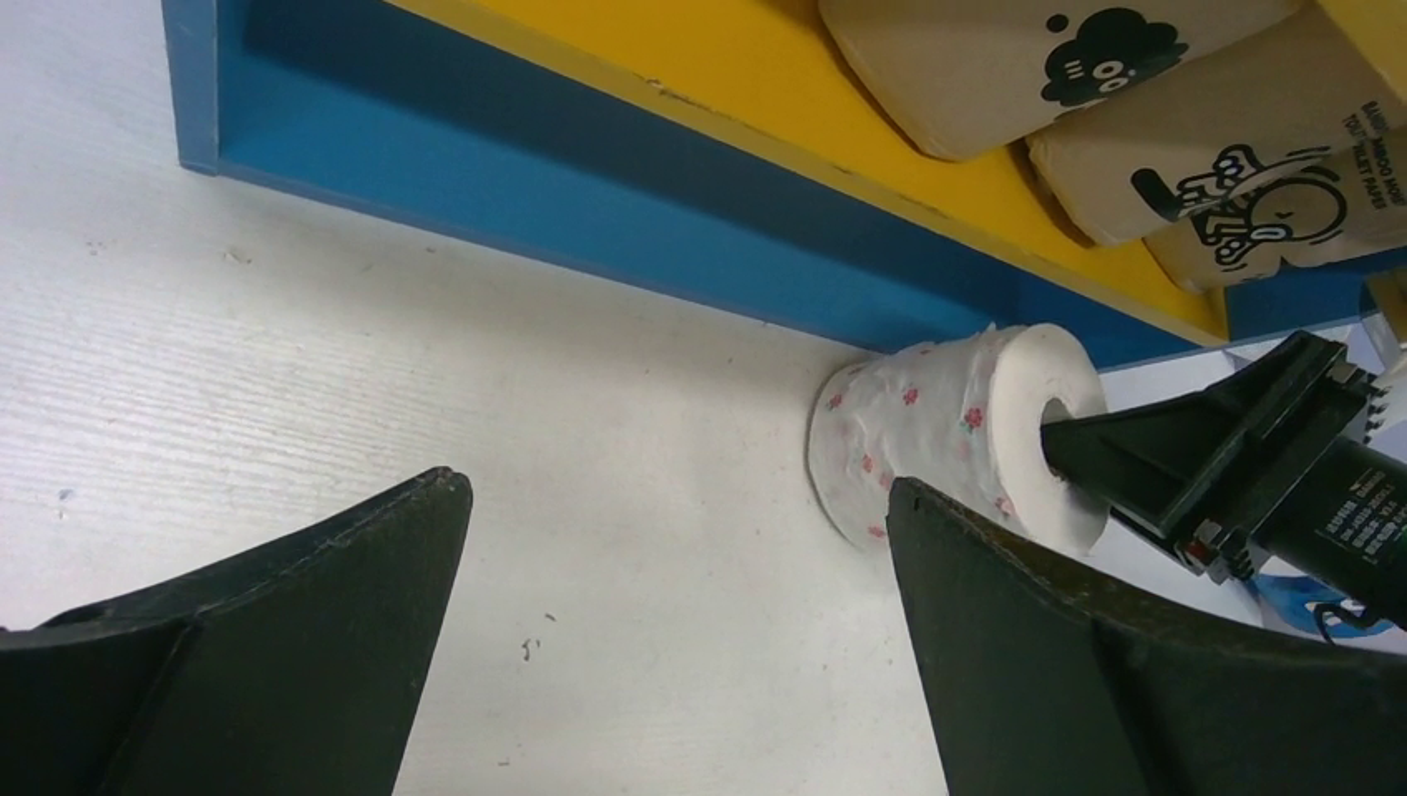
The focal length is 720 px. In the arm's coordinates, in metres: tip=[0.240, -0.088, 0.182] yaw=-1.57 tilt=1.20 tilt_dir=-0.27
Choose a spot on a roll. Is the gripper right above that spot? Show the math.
Roll: at (929, 415)
Where the gripper would land: (447, 528)
Offset right in the picture ≈ 0.189 m
Offset up in the picture ≈ 0.056 m
Picture right, in the arm's axes = (cos(yaw), sin(yaw)) = (cos(-1.57), sin(-1.57)) = (0.001, -1.000)
Picture up, in the arm's axes = (-sin(yaw), cos(yaw)) = (1.000, 0.001)
Move = offset right · picture right + offset up · picture up = 0.189 · (0.001, -1.000) + 0.056 · (1.000, 0.001) = (0.056, -0.189) m
Target = tip + move = (0.240, -0.088) + (0.056, -0.189) = (0.296, -0.277) m
Distance to move = √(0.056² + (-0.189)²) = 0.197 m
Lined up (within 0.02 m)? 0.197 ≥ 0.02, so no
